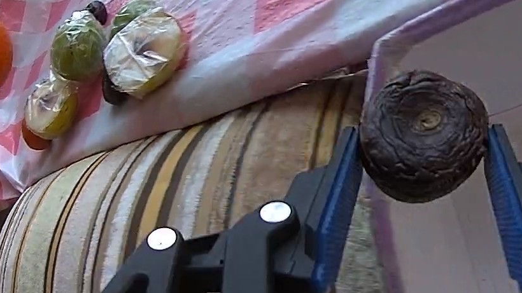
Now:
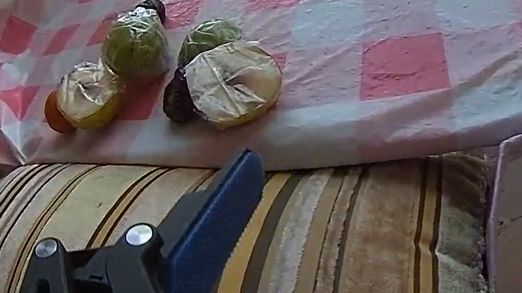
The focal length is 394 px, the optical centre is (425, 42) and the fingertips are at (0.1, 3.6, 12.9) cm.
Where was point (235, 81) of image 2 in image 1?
[143, 49]
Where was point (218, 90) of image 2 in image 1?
[130, 62]
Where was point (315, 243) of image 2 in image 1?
[211, 185]
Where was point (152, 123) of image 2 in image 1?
[101, 113]
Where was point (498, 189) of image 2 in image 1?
[372, 91]
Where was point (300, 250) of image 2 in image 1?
[198, 195]
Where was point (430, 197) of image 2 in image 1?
[330, 118]
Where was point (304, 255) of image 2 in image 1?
[201, 198]
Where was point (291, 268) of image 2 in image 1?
[189, 213]
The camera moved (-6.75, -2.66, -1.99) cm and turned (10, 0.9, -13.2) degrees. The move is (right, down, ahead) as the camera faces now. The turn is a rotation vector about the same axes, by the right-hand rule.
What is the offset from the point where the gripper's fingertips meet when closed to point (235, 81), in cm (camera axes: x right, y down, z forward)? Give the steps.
Match in image 1: (143, 49)
Lens distortion: too large to triangulate
Depth ≈ 22.2 cm
Right of the camera ≈ -11.7 cm
Down from the camera ≈ 2.5 cm
Offset = (right, down, depth) - fingertips = (-11.7, 2.5, 22.2) - (0.1, 3.6, 12.9) = (-11.8, -1.1, 9.3) cm
Would closing now pinch that exact spot? no
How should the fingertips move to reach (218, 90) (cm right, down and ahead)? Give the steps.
Match in image 1: (130, 62)
Lens distortion: too large to triangulate
Depth ≈ 21.5 cm
Right of the camera ≈ -12.6 cm
Down from the camera ≈ 3.0 cm
Offset = (right, down, depth) - fingertips = (-12.6, 3.0, 21.5) - (0.1, 3.6, 12.9) = (-12.7, -0.6, 8.6) cm
Would closing now pinch that exact spot? no
